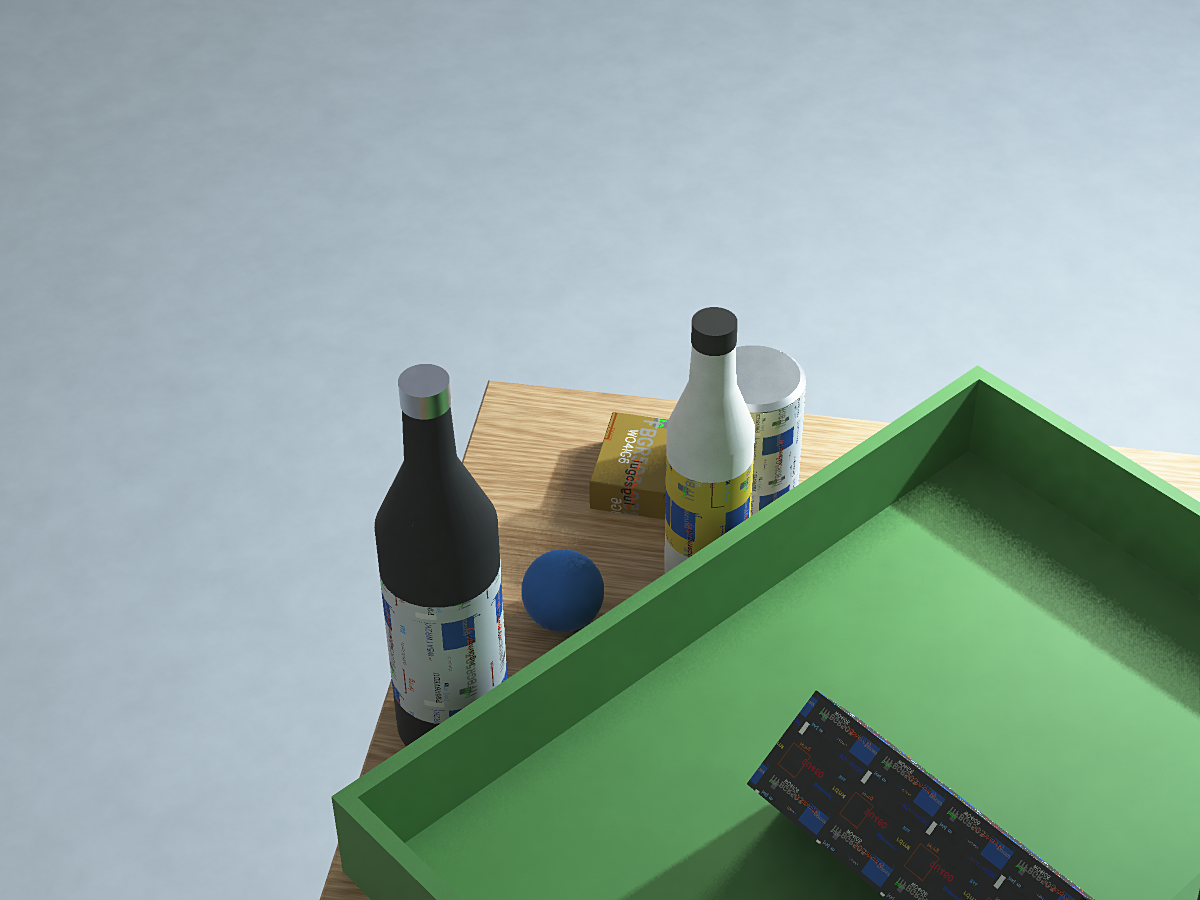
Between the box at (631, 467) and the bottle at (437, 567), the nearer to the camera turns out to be the bottle.
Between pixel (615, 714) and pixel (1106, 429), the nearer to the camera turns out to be pixel (615, 714).
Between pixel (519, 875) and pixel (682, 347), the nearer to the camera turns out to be pixel (519, 875).
